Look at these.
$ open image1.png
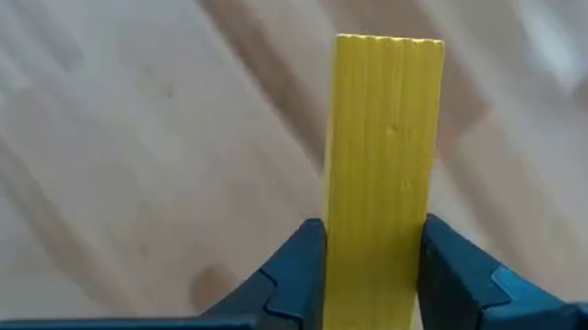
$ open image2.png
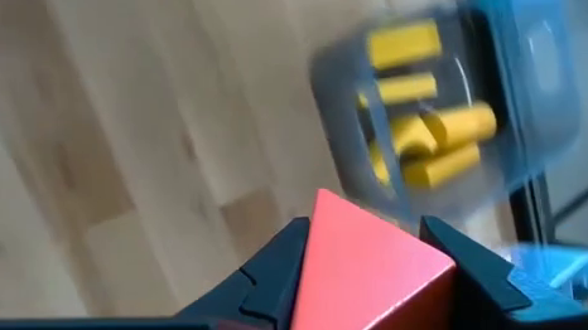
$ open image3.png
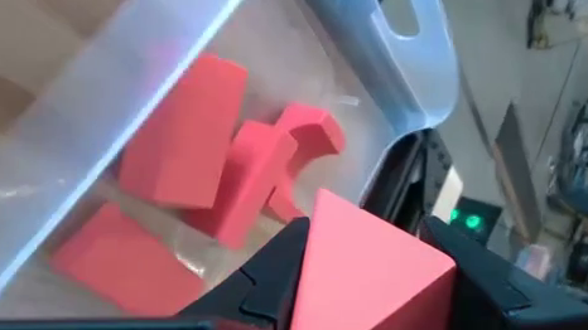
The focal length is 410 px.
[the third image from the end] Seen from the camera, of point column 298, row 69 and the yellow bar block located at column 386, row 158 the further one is point column 298, row 69.
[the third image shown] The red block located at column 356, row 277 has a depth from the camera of 7 centimeters.
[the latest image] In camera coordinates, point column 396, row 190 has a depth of 33 centimeters.
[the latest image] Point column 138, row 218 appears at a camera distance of 19 centimeters.
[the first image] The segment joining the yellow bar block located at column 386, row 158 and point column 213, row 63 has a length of 10 centimeters.
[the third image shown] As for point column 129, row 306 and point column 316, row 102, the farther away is point column 316, row 102.
